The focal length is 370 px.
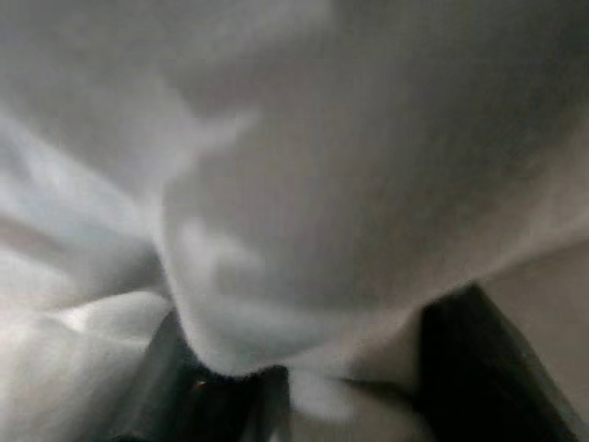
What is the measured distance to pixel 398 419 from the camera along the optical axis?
6.6 cm

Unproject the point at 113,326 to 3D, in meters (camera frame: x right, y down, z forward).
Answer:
(-0.040, 0.024, 0.080)

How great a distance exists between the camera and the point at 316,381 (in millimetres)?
66

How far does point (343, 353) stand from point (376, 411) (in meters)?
0.012

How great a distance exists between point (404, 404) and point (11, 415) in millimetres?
71

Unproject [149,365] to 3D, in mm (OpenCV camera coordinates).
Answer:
(-23, 24, 59)

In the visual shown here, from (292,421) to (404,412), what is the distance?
0.067ft

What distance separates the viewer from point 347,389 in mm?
67

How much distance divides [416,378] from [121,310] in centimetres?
6.2

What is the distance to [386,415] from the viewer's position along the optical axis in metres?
0.066

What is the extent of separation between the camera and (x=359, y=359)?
0.066m

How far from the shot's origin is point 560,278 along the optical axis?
81mm

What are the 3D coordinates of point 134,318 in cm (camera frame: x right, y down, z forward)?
(-3.3, 2.1, 7.6)

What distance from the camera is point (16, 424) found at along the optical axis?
0.218ft

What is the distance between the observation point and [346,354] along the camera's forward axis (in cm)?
6.6

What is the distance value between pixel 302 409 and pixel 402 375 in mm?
19

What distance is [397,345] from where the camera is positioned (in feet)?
0.219

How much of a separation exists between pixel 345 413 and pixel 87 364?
0.055 meters
